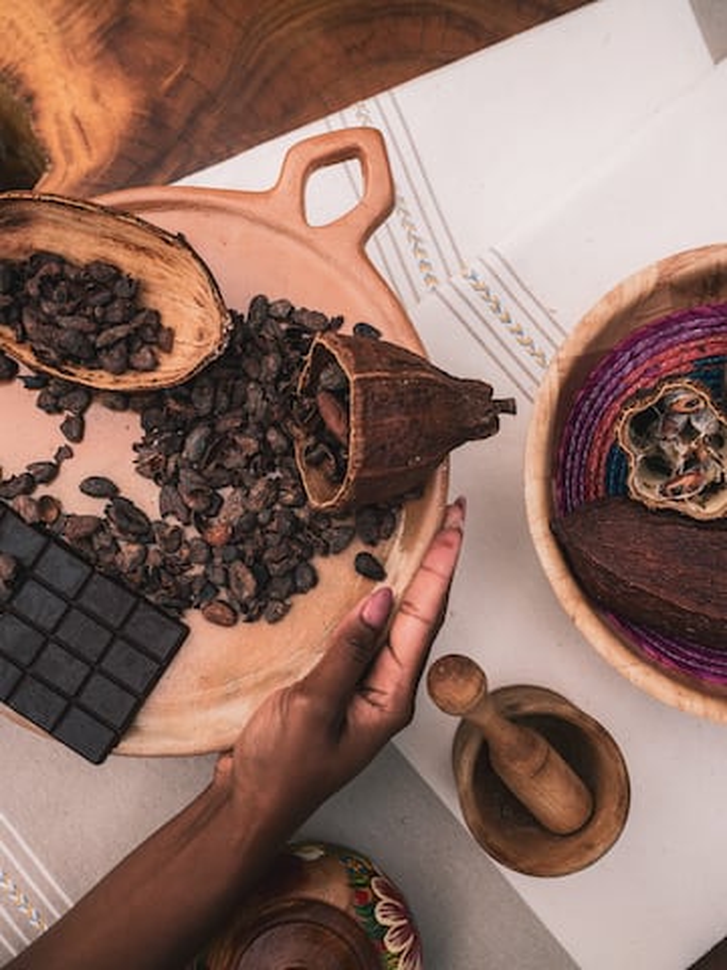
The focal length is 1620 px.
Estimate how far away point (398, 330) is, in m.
0.803
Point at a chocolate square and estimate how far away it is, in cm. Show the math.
Pixel: (85, 734)
Edge pixels: (61, 720), (110, 750)
Span in pixels = sqrt((110 - 61)^2 + (750 - 720)^2) = 57 px
Actual span ≈ 2.9 cm
Distance from the camera = focal length * actual span / span in pixels = 1620 * 2.9 / 57 = 82.4 cm
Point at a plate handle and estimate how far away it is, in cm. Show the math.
Pixel: (332, 156)
Edge pixels: (279, 176), (392, 188)
Span in pixels = sqrt((392 - 279)^2 + (188 - 176)^2) = 114 px
Actual span ≈ 5.6 cm
Distance from the camera = focal length * actual span / span in pixels = 1620 * 5.6 / 114 = 79.6 cm
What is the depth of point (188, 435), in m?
0.827
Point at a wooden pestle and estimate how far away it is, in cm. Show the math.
Pixel: (513, 748)
Edge pixels: (435, 661), (582, 825)
Span in pixels = sqrt((582 - 435)^2 + (825 - 661)^2) = 220 px
Actual span ≈ 10.7 cm
Distance from the camera = focal length * actual span / span in pixels = 1620 * 10.7 / 220 = 78.8 cm
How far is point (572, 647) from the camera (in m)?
0.875
